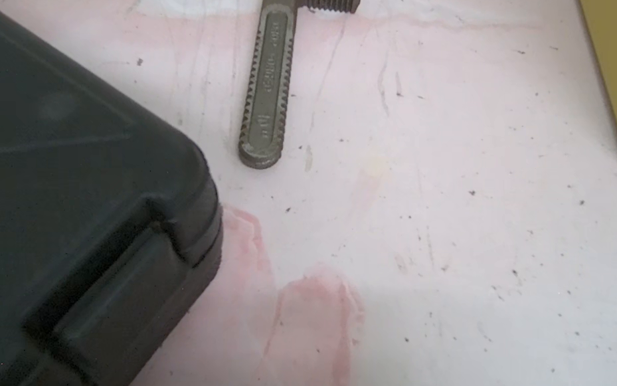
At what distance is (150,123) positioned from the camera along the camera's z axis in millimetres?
116

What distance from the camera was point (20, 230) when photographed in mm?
98

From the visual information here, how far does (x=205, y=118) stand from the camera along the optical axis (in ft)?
0.656

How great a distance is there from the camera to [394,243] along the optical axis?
0.581 ft

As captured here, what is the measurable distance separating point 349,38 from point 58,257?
18.3 centimetres

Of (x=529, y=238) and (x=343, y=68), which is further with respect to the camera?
(x=343, y=68)

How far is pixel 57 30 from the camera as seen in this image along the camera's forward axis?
218 mm

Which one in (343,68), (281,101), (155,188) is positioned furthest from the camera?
(343,68)

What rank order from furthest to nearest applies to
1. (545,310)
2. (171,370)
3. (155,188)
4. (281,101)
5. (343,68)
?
(343,68), (281,101), (545,310), (171,370), (155,188)

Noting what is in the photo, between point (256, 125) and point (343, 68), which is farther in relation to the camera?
point (343, 68)

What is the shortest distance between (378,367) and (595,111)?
0.174 metres

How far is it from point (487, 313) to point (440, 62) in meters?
0.127

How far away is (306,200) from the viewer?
18.4cm

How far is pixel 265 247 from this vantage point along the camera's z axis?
171 millimetres

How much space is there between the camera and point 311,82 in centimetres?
21.7

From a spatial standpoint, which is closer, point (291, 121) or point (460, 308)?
point (460, 308)

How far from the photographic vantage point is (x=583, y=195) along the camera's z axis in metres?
0.198

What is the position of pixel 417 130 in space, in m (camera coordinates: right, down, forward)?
(0.052, -0.028, 0.208)

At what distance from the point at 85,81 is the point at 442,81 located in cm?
16.9

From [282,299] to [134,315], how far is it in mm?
62

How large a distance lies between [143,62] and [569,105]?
8.49 inches

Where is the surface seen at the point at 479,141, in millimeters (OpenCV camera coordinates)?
(82, -24, 209)

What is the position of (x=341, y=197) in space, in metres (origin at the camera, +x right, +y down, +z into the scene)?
(0.014, 0.001, 0.186)
